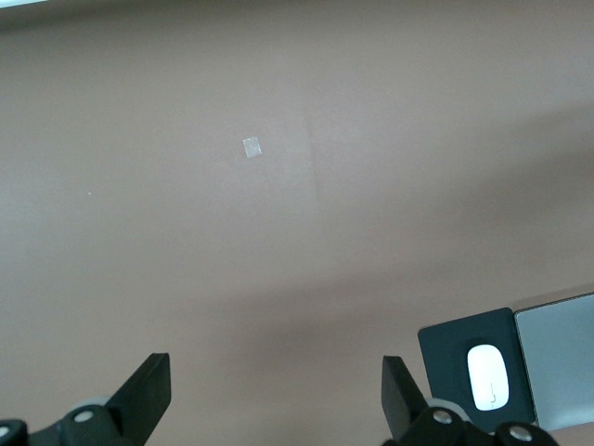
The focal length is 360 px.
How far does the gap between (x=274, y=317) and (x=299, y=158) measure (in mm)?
267

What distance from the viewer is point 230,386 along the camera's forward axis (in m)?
0.613

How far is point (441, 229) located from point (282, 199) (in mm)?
266

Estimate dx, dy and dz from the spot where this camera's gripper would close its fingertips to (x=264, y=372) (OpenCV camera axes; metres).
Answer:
(-0.049, 0.185, 0.447)

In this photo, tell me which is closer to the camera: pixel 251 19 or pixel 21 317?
pixel 251 19

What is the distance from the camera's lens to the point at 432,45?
57.0 cm

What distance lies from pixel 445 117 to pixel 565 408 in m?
0.530

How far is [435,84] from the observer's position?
57.5 centimetres

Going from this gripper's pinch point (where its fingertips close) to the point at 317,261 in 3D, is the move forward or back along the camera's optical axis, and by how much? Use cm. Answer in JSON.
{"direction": "forward", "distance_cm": 43.3}

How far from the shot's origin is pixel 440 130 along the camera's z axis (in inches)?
22.86

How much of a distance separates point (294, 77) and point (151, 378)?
1.755 ft

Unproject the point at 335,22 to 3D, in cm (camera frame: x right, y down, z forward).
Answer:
(5.7, -32.5, 56.8)

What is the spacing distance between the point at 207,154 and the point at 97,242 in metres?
0.235

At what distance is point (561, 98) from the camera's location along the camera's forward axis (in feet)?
1.887

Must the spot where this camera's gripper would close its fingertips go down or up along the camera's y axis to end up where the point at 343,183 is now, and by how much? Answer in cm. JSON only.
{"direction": "up", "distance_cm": 13.3}

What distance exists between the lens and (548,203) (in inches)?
23.15

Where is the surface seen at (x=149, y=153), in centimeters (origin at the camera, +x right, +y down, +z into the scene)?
(-24.5, -12.0, 58.5)

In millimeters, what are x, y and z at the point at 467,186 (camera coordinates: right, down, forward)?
(274, -67, 587)

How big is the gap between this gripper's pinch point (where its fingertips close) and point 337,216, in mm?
441

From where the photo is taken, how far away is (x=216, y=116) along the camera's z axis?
581 mm

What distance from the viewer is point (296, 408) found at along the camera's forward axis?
0.615m

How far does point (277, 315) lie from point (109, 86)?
1.521 ft

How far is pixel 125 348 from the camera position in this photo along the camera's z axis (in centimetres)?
60.9

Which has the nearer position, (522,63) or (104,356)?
(522,63)
